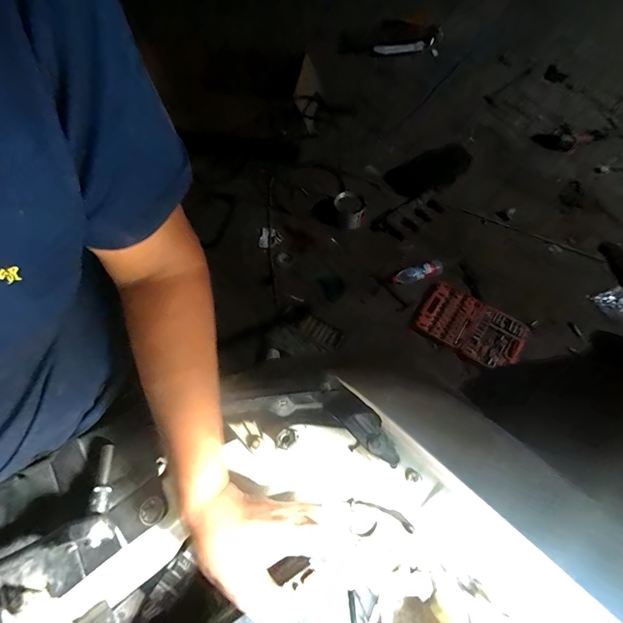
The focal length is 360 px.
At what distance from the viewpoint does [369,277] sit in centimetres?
155.2

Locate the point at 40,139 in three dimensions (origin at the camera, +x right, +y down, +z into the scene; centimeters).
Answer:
(-14.4, -9.2, 19.3)

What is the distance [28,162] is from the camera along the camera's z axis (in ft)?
0.640

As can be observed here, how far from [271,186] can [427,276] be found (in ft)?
2.902

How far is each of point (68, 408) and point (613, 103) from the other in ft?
6.652

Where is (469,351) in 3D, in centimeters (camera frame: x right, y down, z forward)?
(59.8, 15.3, 136.6)

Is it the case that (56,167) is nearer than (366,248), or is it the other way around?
(56,167)

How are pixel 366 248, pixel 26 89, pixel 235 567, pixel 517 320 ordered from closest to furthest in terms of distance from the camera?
1. pixel 26 89
2. pixel 235 567
3. pixel 517 320
4. pixel 366 248

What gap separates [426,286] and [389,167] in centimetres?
74.2

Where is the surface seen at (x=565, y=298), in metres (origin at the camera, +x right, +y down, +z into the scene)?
(0.989, -0.052, 1.408)

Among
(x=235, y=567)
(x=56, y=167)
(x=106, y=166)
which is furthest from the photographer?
(x=235, y=567)

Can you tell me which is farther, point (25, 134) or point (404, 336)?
point (404, 336)

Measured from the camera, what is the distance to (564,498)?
0.336 metres

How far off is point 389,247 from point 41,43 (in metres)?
1.560

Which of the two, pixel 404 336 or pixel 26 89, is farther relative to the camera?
pixel 404 336

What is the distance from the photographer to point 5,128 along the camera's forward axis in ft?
0.589

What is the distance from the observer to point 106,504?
0.400 metres

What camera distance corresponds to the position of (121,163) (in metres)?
0.253

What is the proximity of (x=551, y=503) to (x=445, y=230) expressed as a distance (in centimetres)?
143.8

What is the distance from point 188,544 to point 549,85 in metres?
2.397

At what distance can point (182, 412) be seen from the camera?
0.358 m

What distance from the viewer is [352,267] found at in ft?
5.254

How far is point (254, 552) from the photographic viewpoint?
322mm
